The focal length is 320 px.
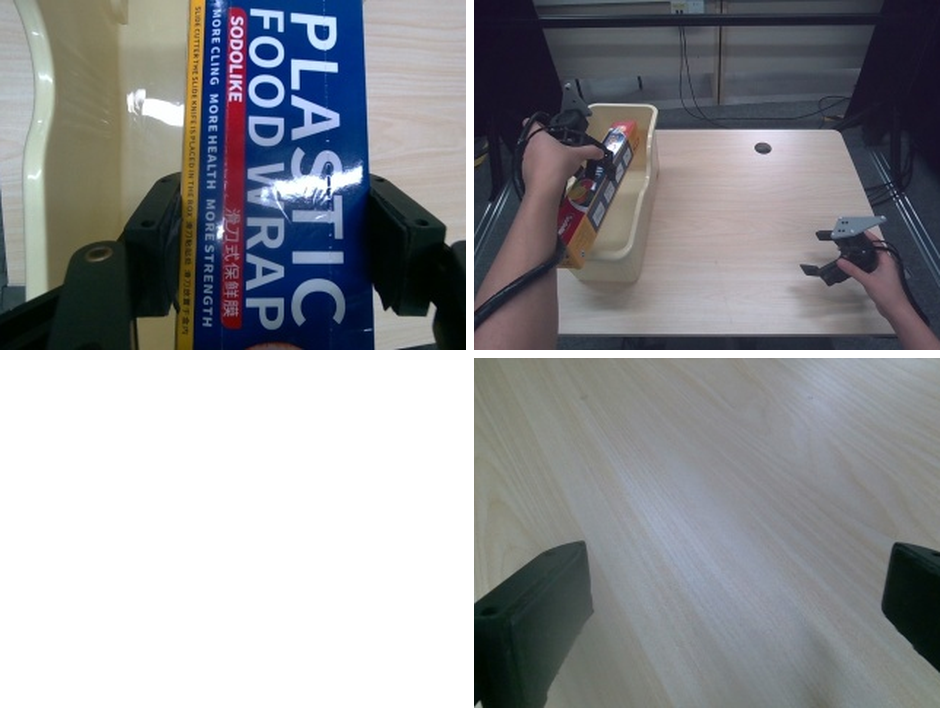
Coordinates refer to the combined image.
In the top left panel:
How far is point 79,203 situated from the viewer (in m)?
0.199

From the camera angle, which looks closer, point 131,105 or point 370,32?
point 131,105

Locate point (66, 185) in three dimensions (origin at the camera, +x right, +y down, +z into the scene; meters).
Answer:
(-0.095, 0.006, 0.179)

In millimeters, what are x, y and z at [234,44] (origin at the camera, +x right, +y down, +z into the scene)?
(0, -39, 94)

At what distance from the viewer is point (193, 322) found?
82 mm

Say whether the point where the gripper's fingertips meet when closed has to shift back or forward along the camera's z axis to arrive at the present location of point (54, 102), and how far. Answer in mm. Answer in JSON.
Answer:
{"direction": "forward", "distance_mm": 50}

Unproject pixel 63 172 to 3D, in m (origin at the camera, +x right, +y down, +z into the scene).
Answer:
(-0.095, -0.001, 0.177)

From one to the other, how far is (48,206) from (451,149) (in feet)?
1.335

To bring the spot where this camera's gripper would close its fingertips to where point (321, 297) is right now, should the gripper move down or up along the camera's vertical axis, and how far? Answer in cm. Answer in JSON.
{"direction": "down", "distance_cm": 2.7}

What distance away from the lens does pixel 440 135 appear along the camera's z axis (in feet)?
1.180

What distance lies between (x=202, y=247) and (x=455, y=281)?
0.188ft

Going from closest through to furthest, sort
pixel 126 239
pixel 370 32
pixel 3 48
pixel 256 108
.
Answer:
pixel 126 239, pixel 256 108, pixel 3 48, pixel 370 32

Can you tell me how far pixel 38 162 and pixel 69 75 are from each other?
0.203ft

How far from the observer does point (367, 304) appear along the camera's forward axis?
3.39 inches

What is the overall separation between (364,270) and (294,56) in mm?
66

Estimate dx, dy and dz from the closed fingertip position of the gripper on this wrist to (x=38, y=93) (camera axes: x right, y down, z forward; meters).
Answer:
(-0.110, -0.047, 0.046)

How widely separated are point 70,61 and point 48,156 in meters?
0.066

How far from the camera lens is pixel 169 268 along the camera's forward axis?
0.249ft

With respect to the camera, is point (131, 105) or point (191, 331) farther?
point (131, 105)

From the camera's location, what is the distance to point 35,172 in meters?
0.152

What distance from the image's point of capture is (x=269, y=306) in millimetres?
84

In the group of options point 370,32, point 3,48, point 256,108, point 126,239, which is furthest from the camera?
point 370,32

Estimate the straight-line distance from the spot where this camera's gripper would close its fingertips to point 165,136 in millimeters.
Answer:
212

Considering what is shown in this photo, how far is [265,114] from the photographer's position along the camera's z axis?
92 millimetres

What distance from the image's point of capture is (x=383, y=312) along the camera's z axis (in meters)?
0.357

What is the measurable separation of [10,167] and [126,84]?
131 millimetres

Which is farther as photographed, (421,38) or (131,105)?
(421,38)
